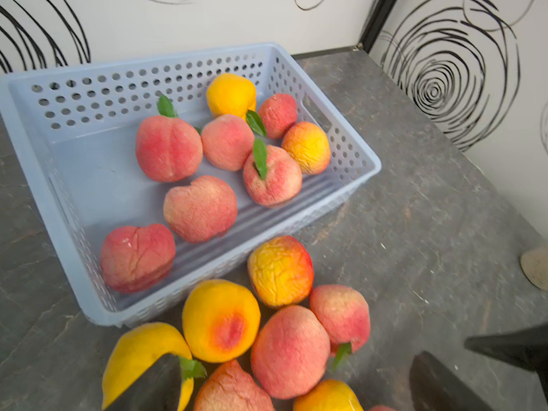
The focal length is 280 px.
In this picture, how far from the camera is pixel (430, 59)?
It's 61.7 cm away.
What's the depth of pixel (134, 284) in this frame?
25.5 cm, roughly.
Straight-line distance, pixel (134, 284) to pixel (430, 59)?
The distance is about 71.5 cm.
